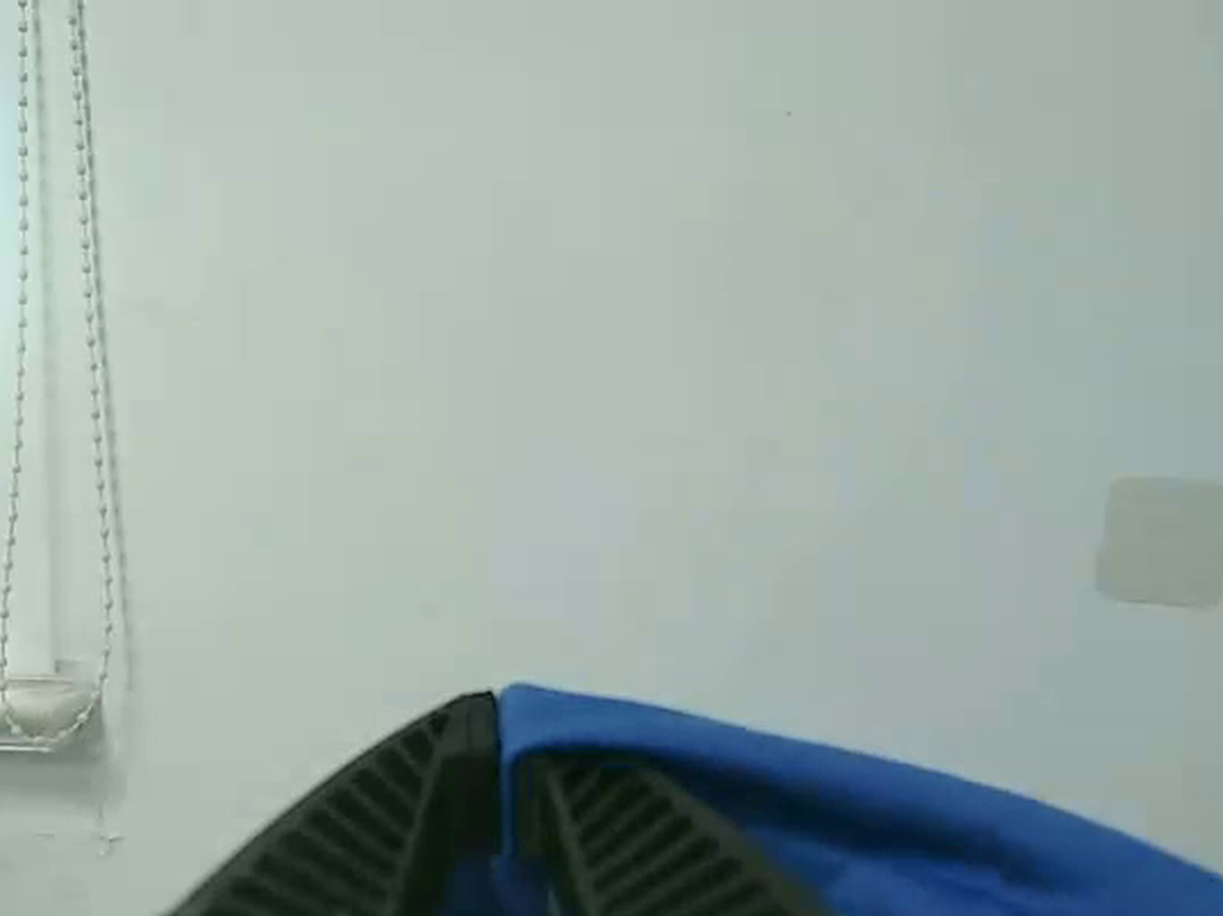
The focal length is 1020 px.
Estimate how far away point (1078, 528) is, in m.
0.514
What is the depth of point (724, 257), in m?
0.522
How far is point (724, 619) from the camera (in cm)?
54.0
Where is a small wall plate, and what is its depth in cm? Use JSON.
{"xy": [1167, 542], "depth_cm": 51.0}
